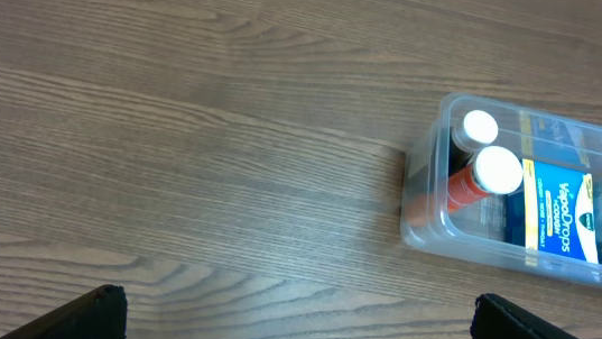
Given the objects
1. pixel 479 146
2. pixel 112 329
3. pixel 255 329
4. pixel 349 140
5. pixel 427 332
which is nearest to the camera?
pixel 112 329

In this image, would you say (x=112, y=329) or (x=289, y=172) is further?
(x=289, y=172)

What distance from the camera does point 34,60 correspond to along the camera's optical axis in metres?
0.37

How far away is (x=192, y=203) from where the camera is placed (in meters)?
0.35

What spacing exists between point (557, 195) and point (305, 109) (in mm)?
278

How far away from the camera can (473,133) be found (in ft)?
0.95

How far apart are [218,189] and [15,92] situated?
22.1 cm

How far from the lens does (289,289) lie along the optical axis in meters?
0.34

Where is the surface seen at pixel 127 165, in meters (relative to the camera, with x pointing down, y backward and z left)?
(-0.004, -0.348, 0.167)

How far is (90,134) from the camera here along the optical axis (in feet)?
1.16

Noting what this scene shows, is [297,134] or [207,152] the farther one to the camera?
[297,134]

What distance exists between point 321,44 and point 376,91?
0.283ft

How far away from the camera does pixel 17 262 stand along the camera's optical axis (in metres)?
0.30

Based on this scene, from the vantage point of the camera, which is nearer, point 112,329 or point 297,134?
point 112,329

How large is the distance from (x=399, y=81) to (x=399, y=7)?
114 mm

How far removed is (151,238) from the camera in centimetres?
32.9

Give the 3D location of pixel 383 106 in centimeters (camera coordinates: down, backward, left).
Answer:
(-7.2, -42.0, -9.5)

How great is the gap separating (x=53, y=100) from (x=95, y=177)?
0.309ft

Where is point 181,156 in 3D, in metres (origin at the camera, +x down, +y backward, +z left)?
(-0.013, -0.360, 0.119)

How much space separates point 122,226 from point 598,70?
2.047 ft

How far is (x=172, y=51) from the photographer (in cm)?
39.9

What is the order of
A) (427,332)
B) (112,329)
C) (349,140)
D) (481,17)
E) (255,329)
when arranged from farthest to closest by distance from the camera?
(481,17) > (349,140) > (427,332) > (255,329) > (112,329)

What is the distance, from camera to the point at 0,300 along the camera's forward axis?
29.3 centimetres
